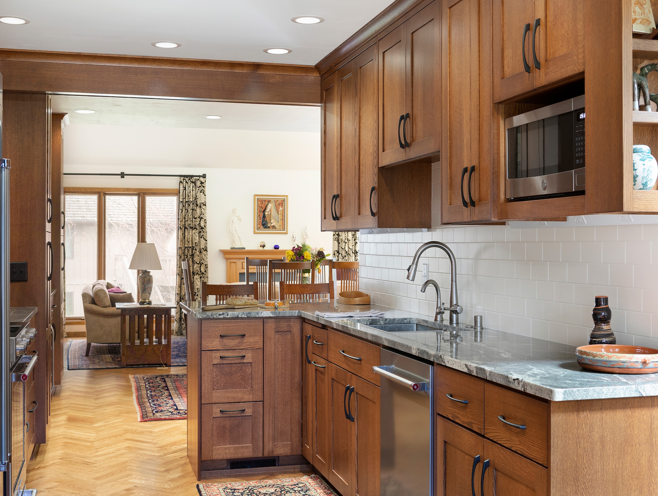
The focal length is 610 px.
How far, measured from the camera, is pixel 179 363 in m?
7.12

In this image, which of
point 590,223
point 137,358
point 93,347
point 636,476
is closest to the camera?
point 636,476

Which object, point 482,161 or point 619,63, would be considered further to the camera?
point 482,161

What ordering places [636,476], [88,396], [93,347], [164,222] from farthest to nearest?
[164,222] → [93,347] → [88,396] → [636,476]

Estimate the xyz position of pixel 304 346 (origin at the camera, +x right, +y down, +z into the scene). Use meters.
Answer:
(-0.14, 0.58, 3.64)

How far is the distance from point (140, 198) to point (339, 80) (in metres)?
6.33

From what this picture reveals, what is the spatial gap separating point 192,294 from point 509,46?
686cm

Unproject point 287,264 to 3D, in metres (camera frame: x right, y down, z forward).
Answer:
(-0.44, 0.18, 6.50)

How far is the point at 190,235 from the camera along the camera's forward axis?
375 inches

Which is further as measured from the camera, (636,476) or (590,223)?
(590,223)

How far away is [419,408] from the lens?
87.9 inches

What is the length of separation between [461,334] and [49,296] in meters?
3.09

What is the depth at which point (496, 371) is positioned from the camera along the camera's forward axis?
1777mm

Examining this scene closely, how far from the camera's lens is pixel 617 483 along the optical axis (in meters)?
1.62

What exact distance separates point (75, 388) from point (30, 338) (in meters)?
3.01

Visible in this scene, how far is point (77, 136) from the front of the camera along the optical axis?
8.68 meters

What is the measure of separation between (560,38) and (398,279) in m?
2.11

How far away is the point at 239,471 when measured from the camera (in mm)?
3650

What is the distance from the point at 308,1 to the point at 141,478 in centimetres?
278

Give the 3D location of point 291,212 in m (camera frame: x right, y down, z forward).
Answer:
(-0.62, -0.59, 10.24)

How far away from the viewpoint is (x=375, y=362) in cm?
263

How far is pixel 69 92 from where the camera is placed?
3869mm

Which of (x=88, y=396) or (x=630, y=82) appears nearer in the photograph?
(x=630, y=82)
